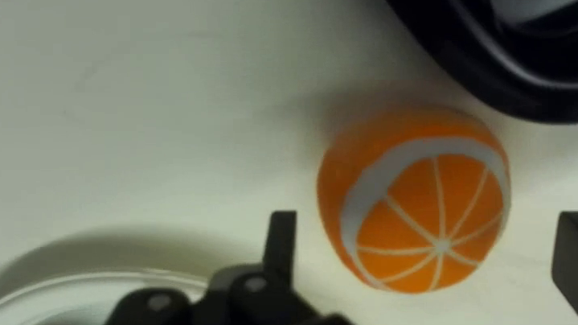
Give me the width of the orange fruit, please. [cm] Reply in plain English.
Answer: Around 5.5 cm, I'd say.
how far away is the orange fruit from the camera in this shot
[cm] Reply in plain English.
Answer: Estimated at 15.8 cm.
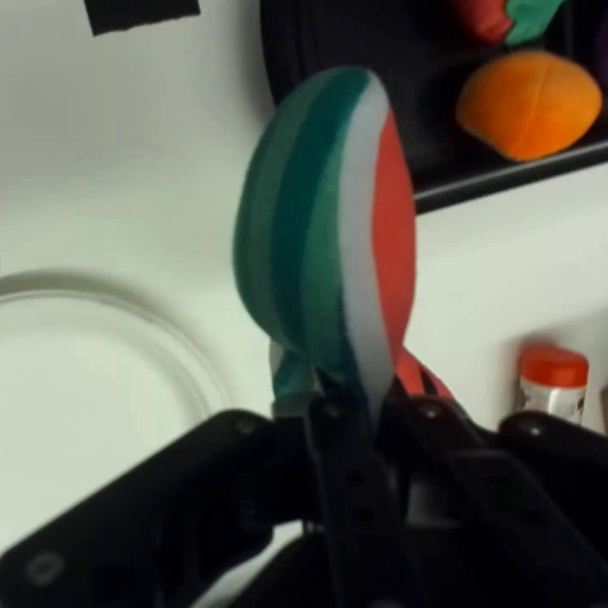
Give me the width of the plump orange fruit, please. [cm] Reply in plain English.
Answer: Around 5.6 cm, I'd say.
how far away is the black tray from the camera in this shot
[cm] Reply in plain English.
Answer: Estimated at 26.8 cm.
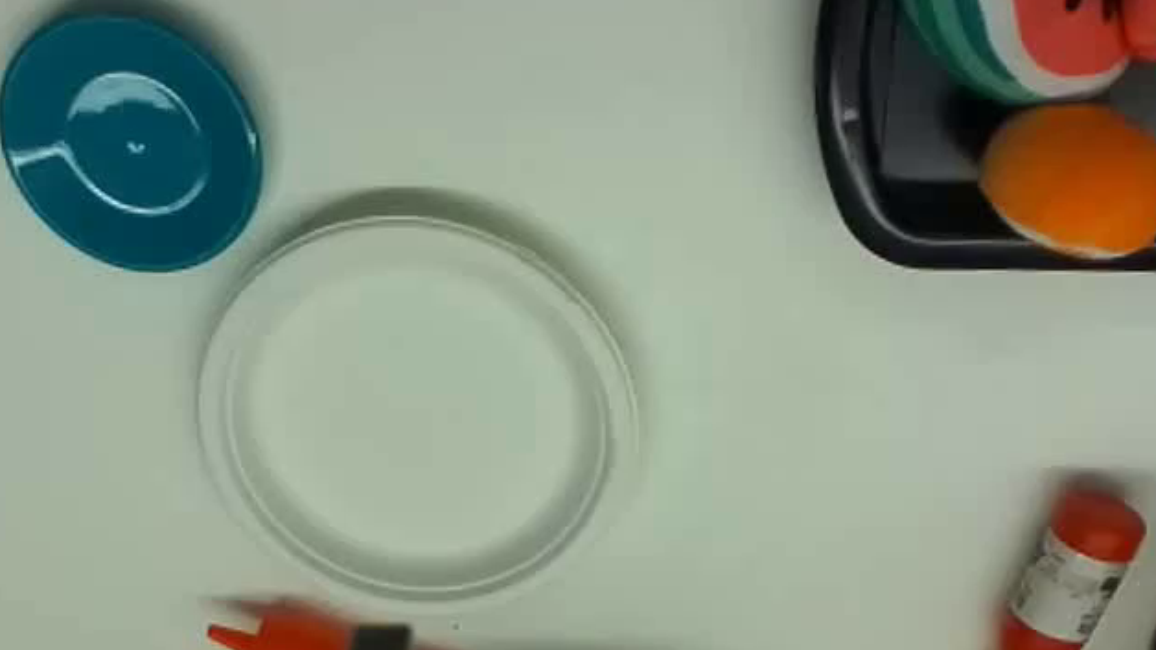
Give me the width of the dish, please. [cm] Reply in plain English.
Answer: Around 9.9 cm, I'd say.
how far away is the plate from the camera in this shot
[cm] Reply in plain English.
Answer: Estimated at 55.1 cm.
